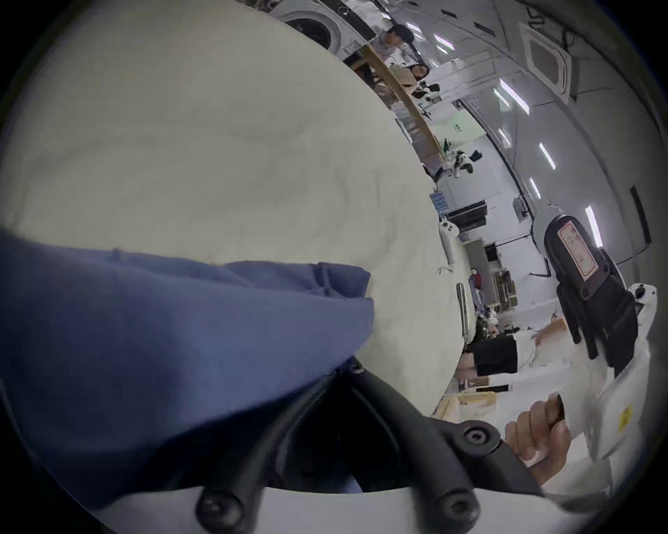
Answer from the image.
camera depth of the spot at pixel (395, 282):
21.0 centimetres
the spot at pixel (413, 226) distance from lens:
32.6 centimetres
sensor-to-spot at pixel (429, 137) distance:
160.5 centimetres
